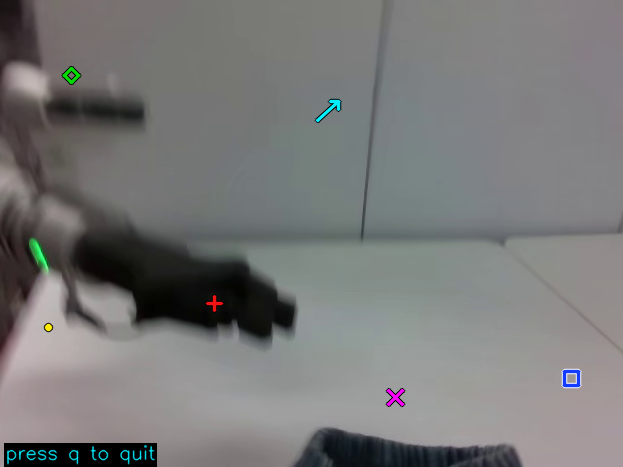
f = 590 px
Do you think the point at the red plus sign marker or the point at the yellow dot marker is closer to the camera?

The point at the red plus sign marker is closest.

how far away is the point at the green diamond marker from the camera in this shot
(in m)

About 0.684 m from the camera.

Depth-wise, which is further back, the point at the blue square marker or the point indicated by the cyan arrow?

It's the point indicated by the cyan arrow.

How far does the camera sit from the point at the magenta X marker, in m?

0.507 m or so.

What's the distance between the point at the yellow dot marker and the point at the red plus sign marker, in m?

approx 0.258 m

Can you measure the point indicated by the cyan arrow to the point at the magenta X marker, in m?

About 0.382 m.

